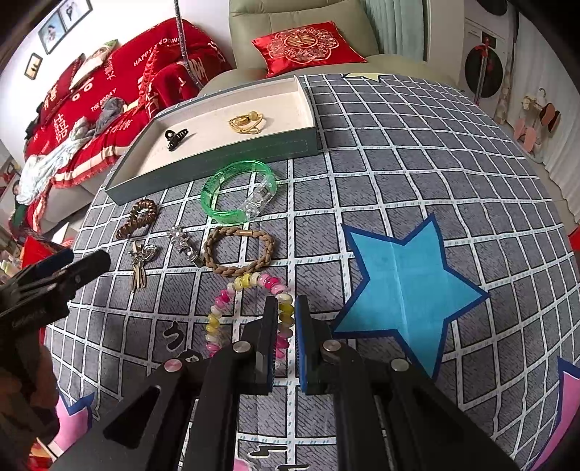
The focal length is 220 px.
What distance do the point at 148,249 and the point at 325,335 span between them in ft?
0.65

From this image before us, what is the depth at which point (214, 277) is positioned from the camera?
0.561ft

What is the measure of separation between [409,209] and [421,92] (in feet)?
1.08

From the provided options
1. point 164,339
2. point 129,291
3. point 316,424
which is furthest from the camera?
point 129,291

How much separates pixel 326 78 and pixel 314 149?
279mm

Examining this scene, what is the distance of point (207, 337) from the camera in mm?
131

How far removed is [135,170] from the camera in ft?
0.95

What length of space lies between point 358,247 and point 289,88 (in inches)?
12.64

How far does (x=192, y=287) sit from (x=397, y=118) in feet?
1.06

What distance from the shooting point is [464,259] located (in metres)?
0.14

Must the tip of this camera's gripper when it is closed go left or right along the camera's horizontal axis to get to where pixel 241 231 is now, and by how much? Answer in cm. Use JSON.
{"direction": "left", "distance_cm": 3.6}

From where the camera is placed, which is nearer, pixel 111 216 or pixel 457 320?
pixel 457 320

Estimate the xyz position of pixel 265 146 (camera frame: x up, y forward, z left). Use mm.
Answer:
(102, 209, 18)

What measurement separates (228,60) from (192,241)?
1636mm

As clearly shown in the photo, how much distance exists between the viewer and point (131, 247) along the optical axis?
8.20 inches

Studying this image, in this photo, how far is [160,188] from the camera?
0.801 ft

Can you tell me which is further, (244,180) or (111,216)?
(111,216)

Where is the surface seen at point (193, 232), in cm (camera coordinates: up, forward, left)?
(1.4, 19.9, 8.5)

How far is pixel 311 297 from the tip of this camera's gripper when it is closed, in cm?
2.7

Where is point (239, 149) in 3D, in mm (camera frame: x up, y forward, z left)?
(100, 209, 45)

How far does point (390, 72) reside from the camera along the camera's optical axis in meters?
0.53

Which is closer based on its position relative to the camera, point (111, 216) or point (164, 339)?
point (164, 339)

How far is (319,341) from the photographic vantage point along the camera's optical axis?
78 millimetres

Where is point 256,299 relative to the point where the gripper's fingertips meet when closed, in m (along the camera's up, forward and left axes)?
(-0.001, 0.027, 0.021)

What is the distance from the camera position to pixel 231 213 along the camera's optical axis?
0.18 meters

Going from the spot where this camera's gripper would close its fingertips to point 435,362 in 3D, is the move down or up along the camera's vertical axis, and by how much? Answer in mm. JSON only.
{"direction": "down", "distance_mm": 40}

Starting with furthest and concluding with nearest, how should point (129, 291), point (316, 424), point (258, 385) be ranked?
point (129, 291)
point (316, 424)
point (258, 385)
